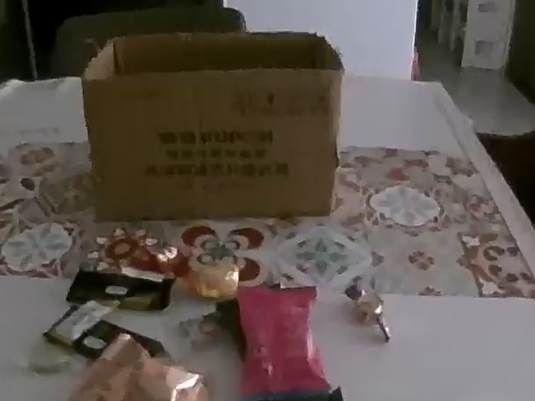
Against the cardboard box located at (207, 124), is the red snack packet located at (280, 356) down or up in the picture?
down

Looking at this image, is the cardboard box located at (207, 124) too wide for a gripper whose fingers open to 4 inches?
yes

